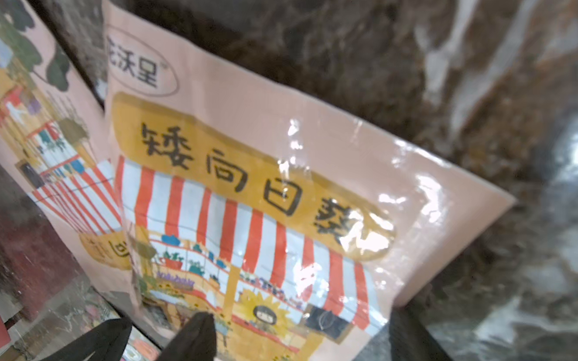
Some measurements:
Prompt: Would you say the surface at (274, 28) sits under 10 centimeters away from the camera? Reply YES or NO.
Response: YES

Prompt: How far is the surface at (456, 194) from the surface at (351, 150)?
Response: About 0.026 meters

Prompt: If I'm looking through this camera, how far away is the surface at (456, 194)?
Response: About 0.066 meters

